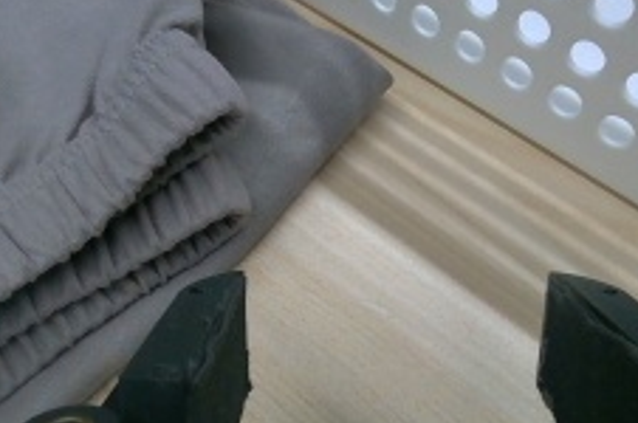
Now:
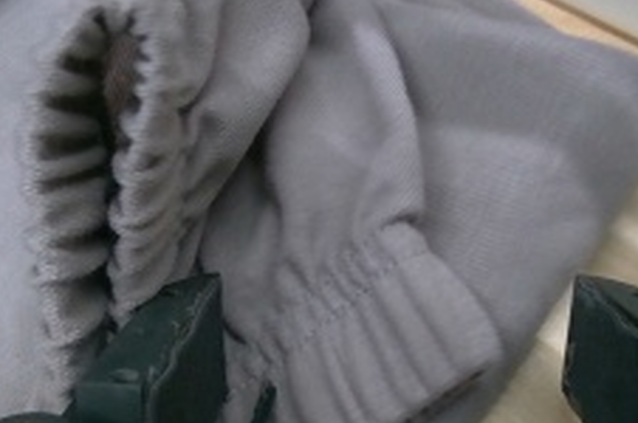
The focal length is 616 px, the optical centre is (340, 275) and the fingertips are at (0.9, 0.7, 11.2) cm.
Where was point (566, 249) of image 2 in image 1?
[299, 156]
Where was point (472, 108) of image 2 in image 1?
[245, 67]
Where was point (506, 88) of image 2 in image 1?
[268, 54]
